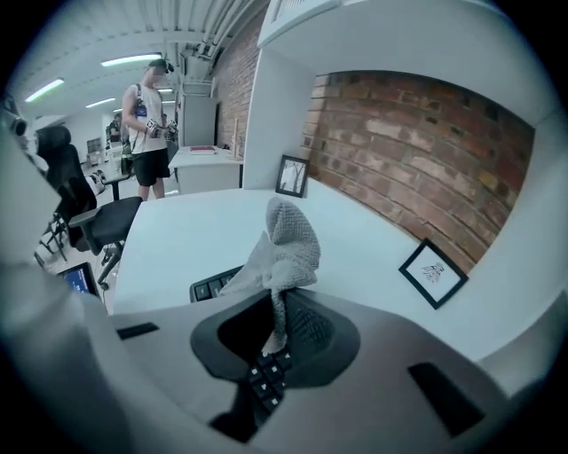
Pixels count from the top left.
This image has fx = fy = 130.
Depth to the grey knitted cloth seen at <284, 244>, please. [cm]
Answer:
11.5 centimeters
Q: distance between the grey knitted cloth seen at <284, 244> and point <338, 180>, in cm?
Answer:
48.6 centimeters
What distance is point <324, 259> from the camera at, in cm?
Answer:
28.2 centimeters
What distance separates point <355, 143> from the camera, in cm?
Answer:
40.7 centimeters
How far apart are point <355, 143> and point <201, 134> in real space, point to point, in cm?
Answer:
229.2 centimeters
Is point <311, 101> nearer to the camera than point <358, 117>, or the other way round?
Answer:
Point <358, 117>
